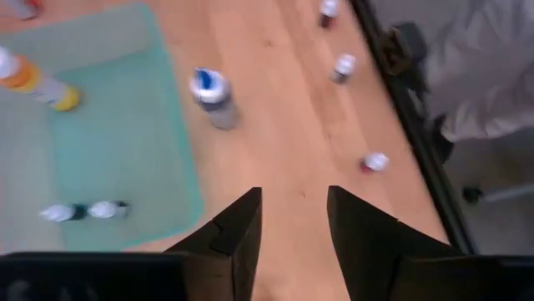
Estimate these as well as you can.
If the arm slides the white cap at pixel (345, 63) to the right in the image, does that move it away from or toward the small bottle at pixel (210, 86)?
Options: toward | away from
away from
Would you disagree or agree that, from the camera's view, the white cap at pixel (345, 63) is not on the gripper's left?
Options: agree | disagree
agree
